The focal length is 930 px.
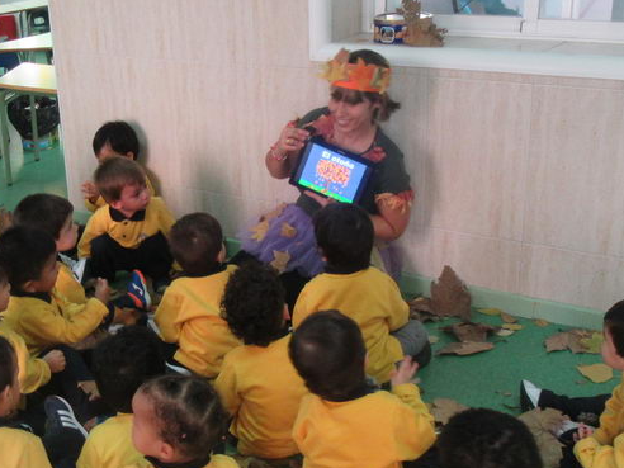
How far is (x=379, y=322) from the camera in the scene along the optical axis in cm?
349

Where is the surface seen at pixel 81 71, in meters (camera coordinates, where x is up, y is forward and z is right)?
(0.92, 5.23, -1.30)

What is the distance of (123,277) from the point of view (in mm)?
4705

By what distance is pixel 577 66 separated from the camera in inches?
156

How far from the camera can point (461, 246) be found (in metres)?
4.43

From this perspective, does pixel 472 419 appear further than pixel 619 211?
No

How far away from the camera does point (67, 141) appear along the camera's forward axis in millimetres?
5428

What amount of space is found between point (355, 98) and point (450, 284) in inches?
38.0

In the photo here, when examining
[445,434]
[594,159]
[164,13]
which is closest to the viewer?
[445,434]

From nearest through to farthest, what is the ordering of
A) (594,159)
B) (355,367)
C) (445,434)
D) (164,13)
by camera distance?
(445,434), (355,367), (594,159), (164,13)

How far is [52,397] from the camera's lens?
3313 mm

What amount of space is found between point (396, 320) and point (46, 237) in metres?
1.36

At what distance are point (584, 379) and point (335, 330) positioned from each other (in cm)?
151

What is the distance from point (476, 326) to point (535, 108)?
0.95 meters

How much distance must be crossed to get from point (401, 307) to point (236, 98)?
5.41 ft

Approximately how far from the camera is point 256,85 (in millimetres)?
4664

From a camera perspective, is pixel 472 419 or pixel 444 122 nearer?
pixel 472 419

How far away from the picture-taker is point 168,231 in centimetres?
473

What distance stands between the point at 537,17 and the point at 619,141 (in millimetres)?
779

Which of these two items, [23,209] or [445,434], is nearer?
[445,434]

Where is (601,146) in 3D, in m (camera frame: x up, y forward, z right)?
(0.34, 3.97, 1.14)

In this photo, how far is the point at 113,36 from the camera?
5.04 meters

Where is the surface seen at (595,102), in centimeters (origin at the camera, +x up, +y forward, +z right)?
(52, 394, 111)
